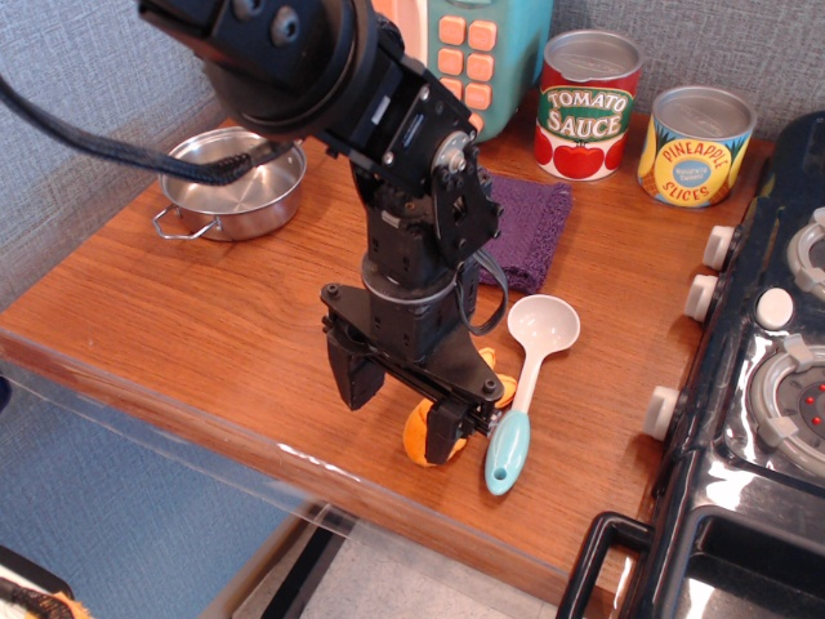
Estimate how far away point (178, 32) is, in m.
0.176
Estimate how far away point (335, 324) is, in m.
0.380
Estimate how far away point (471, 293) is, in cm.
35.4
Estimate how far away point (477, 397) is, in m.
0.337
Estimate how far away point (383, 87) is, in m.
0.228
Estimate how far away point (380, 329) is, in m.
0.346
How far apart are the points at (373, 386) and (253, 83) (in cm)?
23.8
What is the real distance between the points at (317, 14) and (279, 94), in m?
0.022
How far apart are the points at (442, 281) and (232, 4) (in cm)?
16.8
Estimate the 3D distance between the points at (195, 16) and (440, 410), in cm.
21.8
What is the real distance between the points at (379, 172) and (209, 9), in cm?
8.3
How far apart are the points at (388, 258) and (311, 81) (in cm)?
12.4
